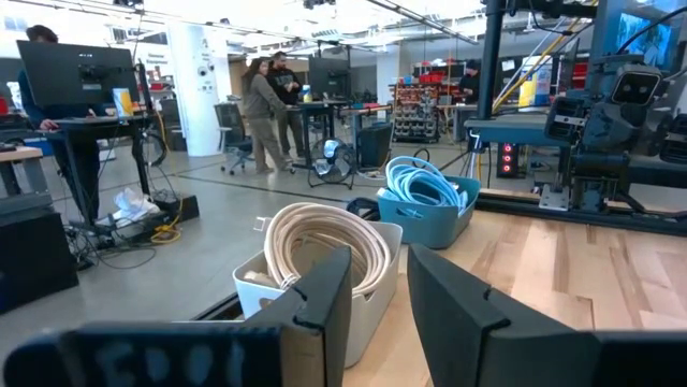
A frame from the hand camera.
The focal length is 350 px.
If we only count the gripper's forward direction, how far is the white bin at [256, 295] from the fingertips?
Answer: about 17.9 cm
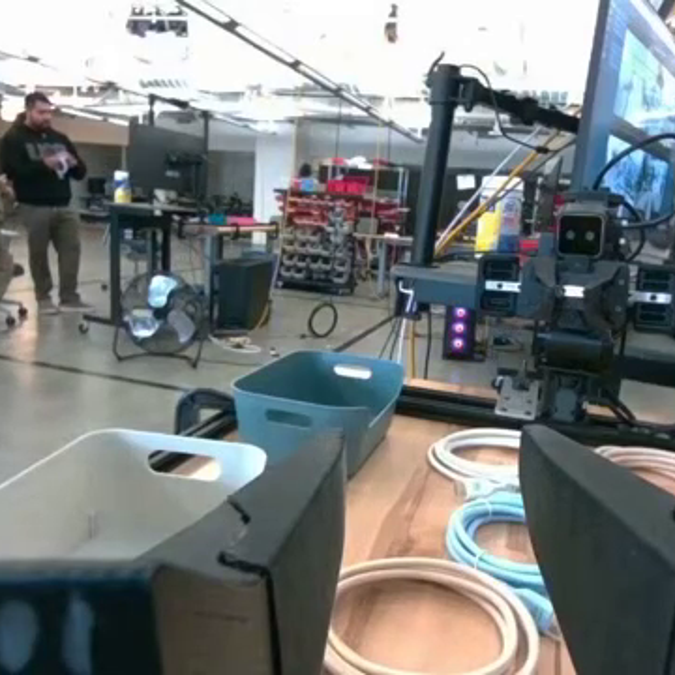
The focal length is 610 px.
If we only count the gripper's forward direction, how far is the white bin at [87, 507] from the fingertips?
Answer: about 27.9 cm
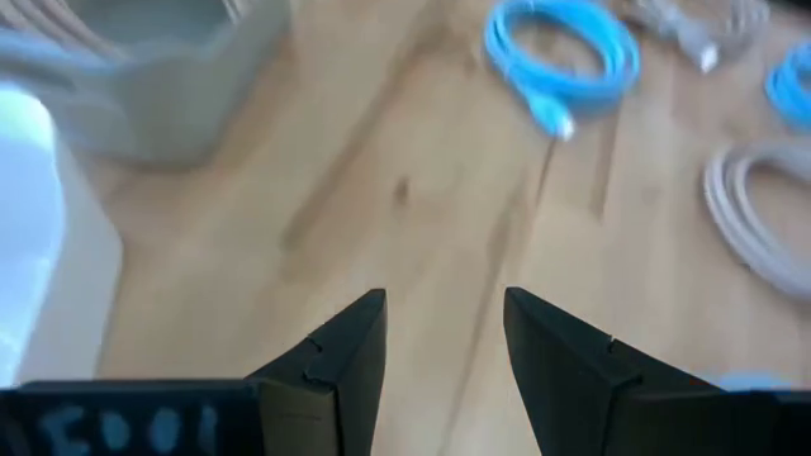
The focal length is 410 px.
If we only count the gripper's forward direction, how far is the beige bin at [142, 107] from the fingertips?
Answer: about 10.1 cm
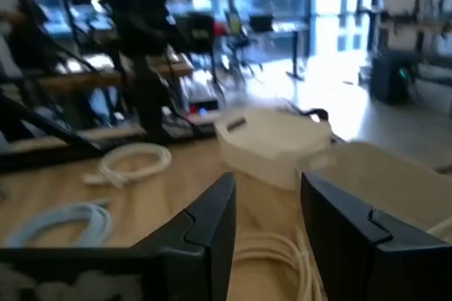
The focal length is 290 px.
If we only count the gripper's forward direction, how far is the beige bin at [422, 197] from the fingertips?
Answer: about 23.5 cm
